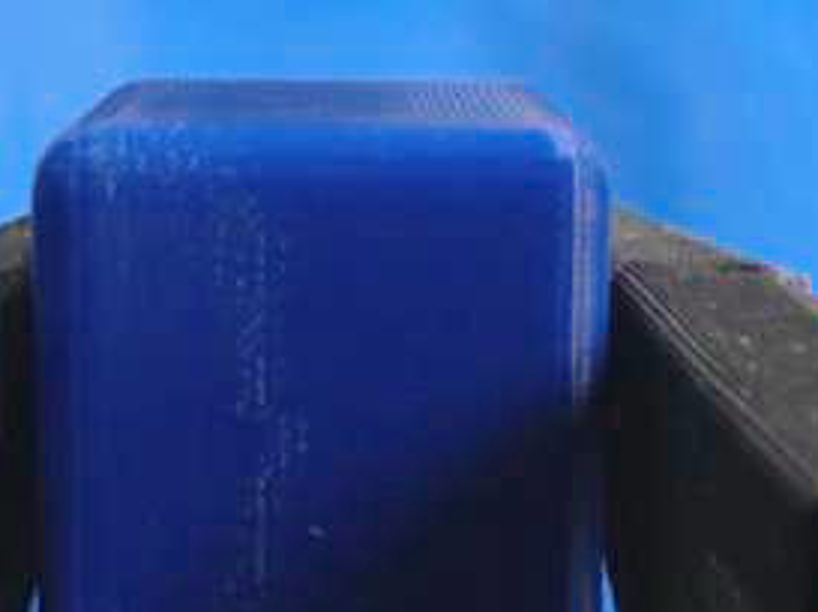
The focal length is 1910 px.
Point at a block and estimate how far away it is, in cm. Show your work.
Location: (325, 397)
Edges: (34, 397), (597, 397)
Size in the image = 597 - 34 = 563 px
Physical size ≈ 3.8 cm
Distance = focal length · physical size / size in the image = 1910 · 3.8 / 563 = 12.9 cm
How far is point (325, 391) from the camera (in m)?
0.128
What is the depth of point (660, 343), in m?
0.124
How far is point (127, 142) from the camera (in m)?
0.127
